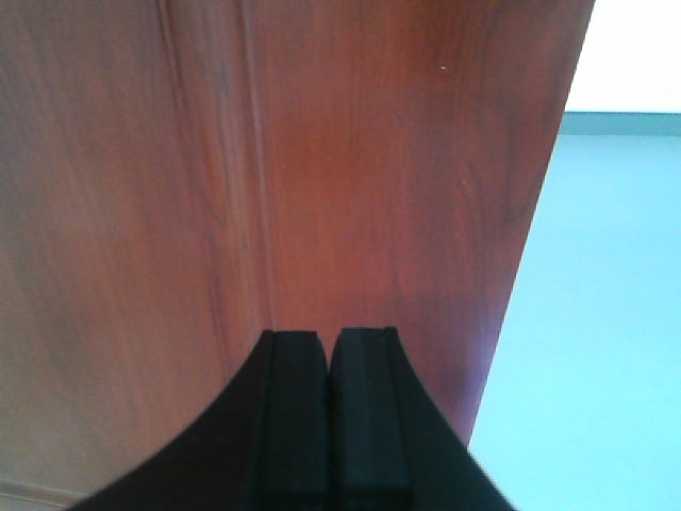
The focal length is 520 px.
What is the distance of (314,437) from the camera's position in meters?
0.078

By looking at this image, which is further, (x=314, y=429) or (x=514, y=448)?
(x=514, y=448)

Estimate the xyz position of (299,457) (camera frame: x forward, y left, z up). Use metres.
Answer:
(0.074, 0.004, -0.031)

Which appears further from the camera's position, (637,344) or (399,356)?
(637,344)

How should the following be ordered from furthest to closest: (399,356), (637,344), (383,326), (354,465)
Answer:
(637,344) > (383,326) > (399,356) > (354,465)

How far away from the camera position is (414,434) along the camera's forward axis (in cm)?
7.8

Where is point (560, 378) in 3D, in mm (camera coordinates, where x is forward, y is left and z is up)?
(1211, -527, -330)

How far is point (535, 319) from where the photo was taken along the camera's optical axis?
135.9 cm

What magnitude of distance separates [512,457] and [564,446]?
113 millimetres

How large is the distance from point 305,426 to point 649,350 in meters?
1.445

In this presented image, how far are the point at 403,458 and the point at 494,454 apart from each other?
1.118 m

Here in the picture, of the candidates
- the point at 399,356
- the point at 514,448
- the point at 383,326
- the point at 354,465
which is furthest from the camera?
the point at 514,448

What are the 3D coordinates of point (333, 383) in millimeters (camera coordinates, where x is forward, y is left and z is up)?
(92, -1, -26)

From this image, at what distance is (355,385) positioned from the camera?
8.8 cm

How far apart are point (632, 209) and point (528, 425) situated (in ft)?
3.277

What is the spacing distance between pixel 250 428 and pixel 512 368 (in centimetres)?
126.9

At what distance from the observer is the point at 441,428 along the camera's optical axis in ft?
0.264

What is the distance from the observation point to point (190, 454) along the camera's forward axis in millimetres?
71

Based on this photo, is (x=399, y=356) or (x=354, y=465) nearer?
(x=354, y=465)

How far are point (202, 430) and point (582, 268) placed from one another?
1.622m

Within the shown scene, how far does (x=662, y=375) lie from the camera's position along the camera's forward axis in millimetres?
1215

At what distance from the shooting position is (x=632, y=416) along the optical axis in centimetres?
113.0

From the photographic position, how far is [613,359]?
125.4 cm
